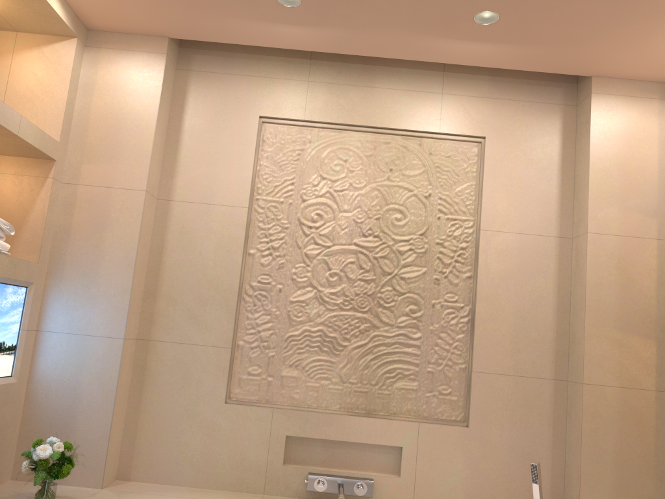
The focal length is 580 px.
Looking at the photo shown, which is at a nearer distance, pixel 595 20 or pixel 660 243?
pixel 595 20

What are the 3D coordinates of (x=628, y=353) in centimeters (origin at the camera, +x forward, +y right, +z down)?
(241, 124, 43)

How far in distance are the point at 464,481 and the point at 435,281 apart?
0.87 meters

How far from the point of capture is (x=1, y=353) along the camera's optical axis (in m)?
2.21

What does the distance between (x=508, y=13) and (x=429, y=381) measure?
1.55 metres

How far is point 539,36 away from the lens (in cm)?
231

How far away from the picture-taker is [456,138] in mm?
2721

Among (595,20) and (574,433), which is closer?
(595,20)

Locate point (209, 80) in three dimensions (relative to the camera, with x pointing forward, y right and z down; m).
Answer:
(2.74, -0.59, -0.80)

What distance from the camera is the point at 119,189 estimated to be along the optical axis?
8.23 ft

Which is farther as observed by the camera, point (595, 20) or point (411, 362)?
point (411, 362)

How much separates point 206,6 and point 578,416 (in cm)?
228

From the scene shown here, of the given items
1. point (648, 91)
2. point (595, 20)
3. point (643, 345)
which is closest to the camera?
point (595, 20)

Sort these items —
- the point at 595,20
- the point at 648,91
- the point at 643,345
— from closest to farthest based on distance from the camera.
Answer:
the point at 595,20 → the point at 643,345 → the point at 648,91

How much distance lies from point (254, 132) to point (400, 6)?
0.89m

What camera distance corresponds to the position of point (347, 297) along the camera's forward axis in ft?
8.60

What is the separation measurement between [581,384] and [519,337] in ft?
1.03

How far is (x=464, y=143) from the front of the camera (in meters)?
2.73

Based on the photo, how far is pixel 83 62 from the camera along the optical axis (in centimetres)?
259

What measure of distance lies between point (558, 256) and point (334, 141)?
1158 millimetres

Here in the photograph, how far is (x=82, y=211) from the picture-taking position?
8.18ft

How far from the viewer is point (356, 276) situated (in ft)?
8.63

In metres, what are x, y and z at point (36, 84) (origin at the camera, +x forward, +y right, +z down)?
(2.50, -1.28, -0.72)
